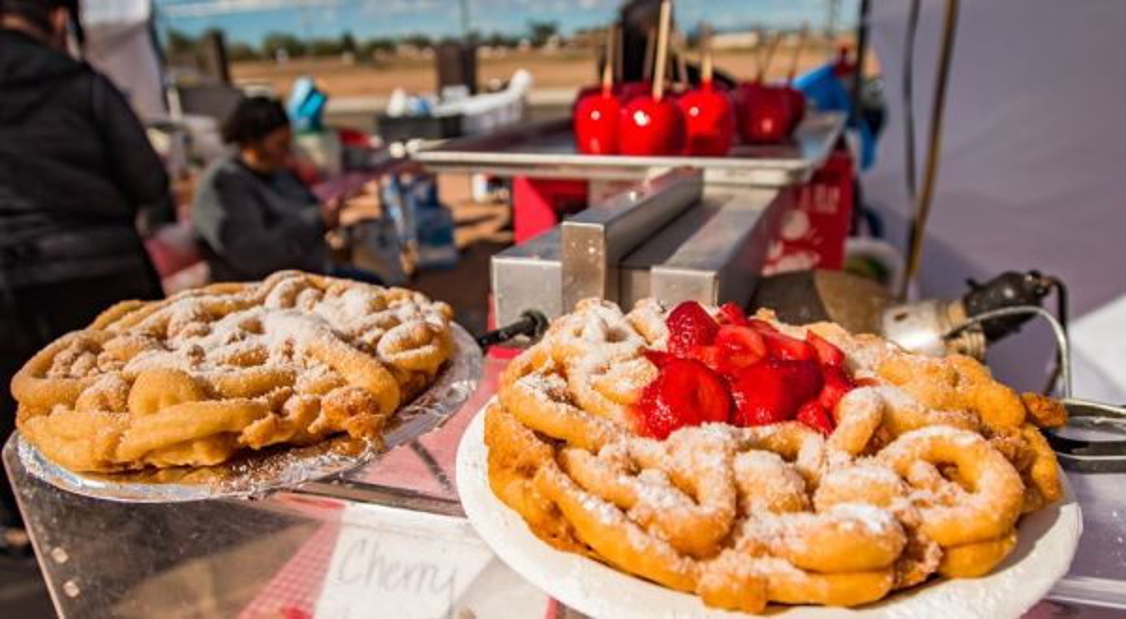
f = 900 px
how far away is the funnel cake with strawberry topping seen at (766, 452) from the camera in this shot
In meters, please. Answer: 0.311 m
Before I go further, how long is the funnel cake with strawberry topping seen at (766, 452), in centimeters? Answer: 20.0 cm
